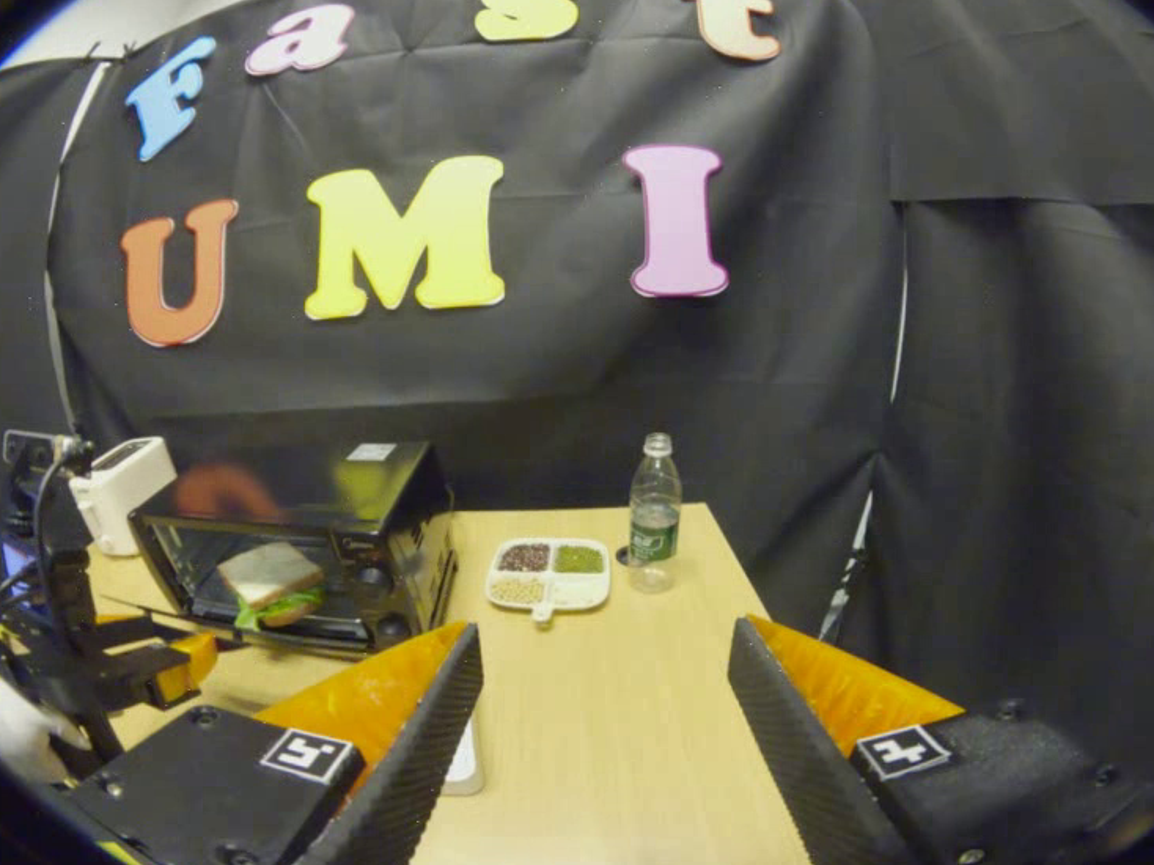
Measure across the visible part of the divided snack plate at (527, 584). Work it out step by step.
Physical span ≈ 15.7 cm
Edge pixels: (488, 577), (609, 583)
Span in the image = √((609 − 488)² + (583 − 577)²) = 121 px
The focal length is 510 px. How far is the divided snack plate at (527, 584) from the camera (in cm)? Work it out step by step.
Depth = focal length × physical span ÷ span in the image = 510 × 15.7 ÷ 121 = 66.2 cm
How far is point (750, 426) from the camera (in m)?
0.827
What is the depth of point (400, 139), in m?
0.667
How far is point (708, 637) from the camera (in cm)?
51.5
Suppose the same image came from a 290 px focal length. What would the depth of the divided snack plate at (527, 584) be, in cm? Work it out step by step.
Depth = focal length × physical span ÷ span in the image = 290 × 15.7 ÷ 121 = 37.6 cm
